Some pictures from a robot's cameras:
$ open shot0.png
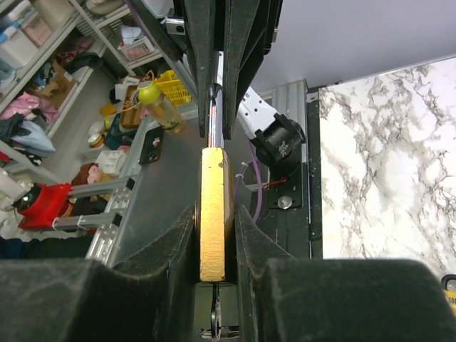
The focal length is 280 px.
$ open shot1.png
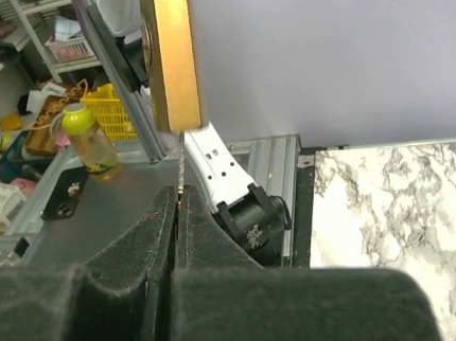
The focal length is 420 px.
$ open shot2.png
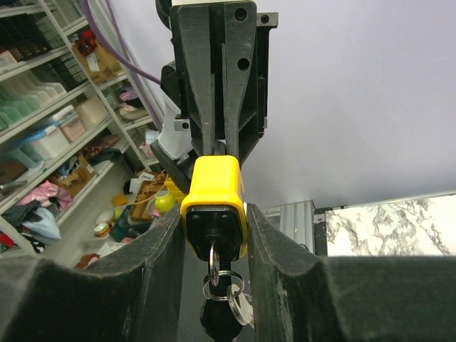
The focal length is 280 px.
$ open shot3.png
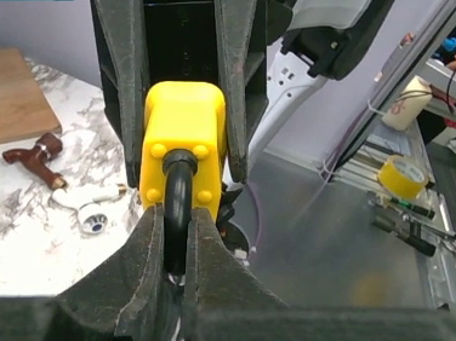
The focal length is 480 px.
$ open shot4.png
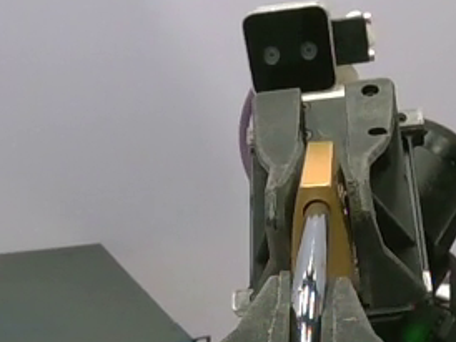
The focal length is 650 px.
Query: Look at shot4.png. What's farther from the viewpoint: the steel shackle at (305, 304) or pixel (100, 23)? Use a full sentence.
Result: Given the steel shackle at (305, 304) and pixel (100, 23), the farther one from the lens is pixel (100, 23).
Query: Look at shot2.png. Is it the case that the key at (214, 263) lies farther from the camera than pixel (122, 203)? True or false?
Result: False
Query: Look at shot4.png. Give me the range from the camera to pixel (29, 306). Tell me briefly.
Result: The scene depth at pixel (29, 306) is 68.5 centimeters.
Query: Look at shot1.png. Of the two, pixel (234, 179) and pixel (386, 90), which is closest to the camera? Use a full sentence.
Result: Comparing how far pixel (234, 179) and pixel (386, 90) are from the camera, the nearer is pixel (234, 179).
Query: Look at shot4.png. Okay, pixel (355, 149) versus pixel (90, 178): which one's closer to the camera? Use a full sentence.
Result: In the depth comparison of pixel (355, 149) and pixel (90, 178), the closer one is pixel (355, 149).
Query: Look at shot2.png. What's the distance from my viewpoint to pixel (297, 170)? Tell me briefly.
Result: The image puts pixel (297, 170) at a depth of 76.4 centimeters.
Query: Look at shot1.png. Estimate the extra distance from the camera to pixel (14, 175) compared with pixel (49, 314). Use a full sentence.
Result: Compared with pixel (49, 314), pixel (14, 175) is farther from the lens by 210.9 centimeters.
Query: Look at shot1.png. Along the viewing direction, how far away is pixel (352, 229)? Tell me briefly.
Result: Pixel (352, 229) appears at a camera distance of 64.9 centimeters.
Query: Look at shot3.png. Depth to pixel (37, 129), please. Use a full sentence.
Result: From where the picture was taken, pixel (37, 129) is about 76.5 centimeters away.
